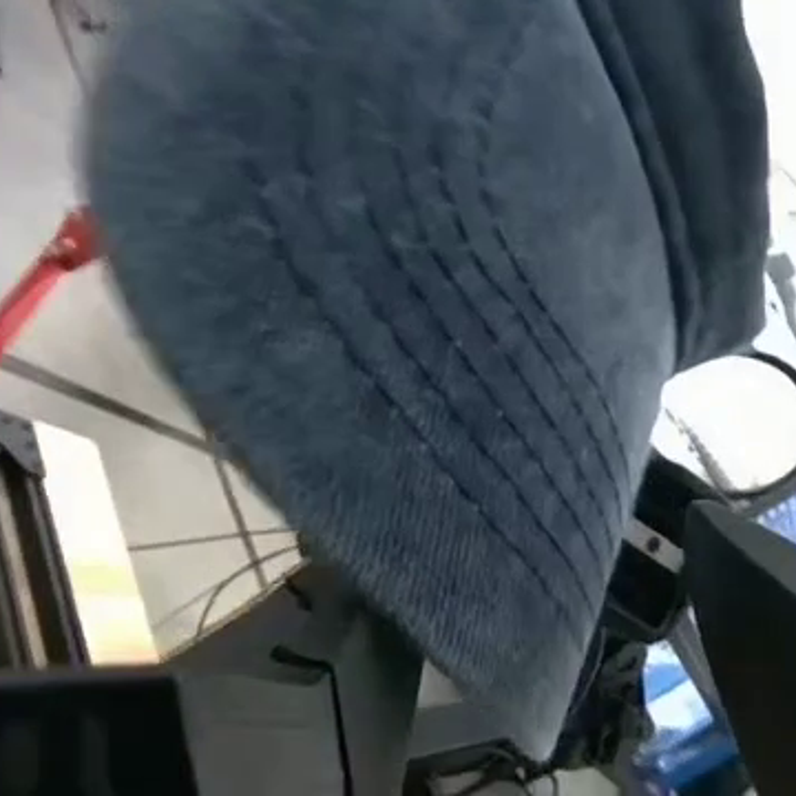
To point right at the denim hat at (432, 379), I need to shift 1.8 cm to the left and 3.0 cm up.
